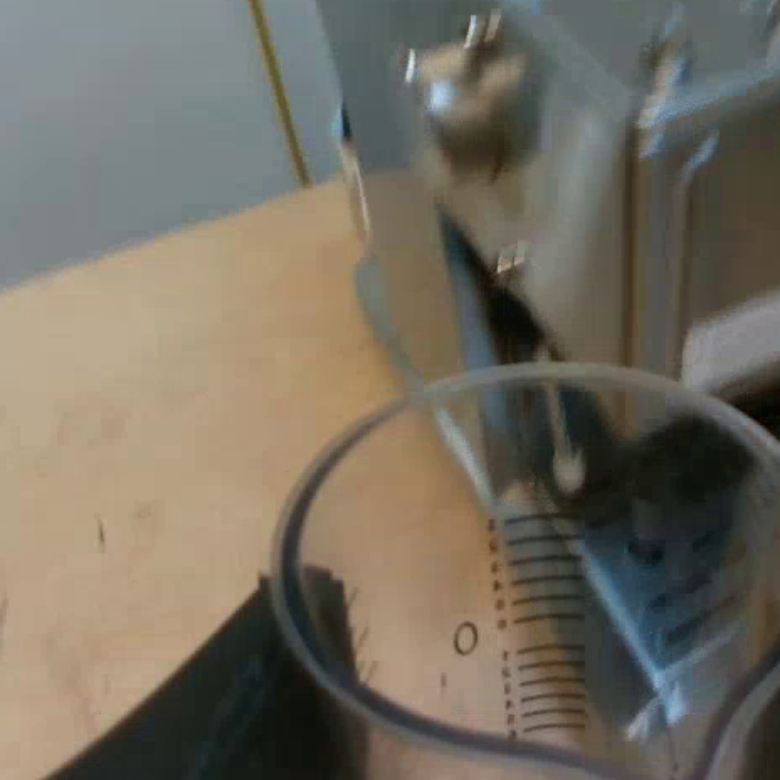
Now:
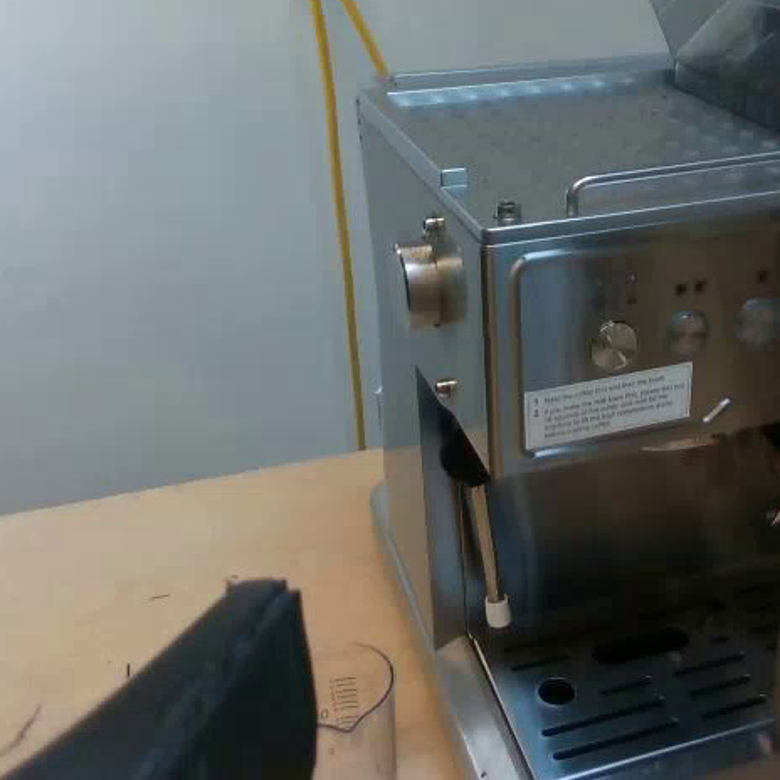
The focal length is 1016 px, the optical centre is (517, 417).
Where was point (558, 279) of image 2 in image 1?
[762, 160]
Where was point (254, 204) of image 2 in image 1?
out of view
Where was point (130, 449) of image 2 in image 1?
[9, 160]
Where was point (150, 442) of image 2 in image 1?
[31, 149]
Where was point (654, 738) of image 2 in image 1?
out of view
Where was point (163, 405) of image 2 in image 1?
[35, 101]
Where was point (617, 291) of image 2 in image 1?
out of view
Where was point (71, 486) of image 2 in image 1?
out of view
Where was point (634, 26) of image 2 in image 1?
out of view
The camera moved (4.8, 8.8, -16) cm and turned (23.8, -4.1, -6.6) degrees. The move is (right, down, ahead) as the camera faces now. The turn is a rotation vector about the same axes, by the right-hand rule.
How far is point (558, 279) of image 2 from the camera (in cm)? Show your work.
In image 1: (762, 160)
Lens distortion: small
Corrected for the turn = (762, 160) rotated by (-23.8, 4.1, 6.6) degrees = (842, 622)
Disparity in y = 622 - 279 = 343 px
Pixels from centre = 622 - 417 = 205 px
Depth = (focal length * move down - pixels from centre * move ahead) / disparity = (1016 * 8.8 - 205 * (-16)) / 343 = (8940.8 - (-3280)) / 343 = 12220.8 / 343 = 35.6 cm
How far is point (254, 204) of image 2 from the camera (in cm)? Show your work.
In image 1: out of view, so can't triangulate
Depth: about 112.6 cm
